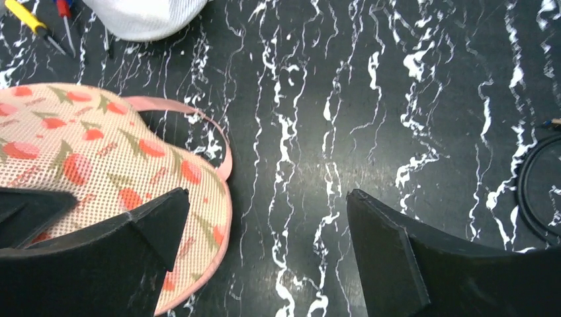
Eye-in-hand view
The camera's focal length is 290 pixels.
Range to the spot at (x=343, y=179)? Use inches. 14.2 inches
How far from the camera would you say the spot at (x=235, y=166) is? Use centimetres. 37.9 centimetres
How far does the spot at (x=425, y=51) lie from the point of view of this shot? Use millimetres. 378 millimetres
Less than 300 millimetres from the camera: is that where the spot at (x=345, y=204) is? No
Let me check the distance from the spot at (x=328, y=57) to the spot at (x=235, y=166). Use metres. 0.196 metres
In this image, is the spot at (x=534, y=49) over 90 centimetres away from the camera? No
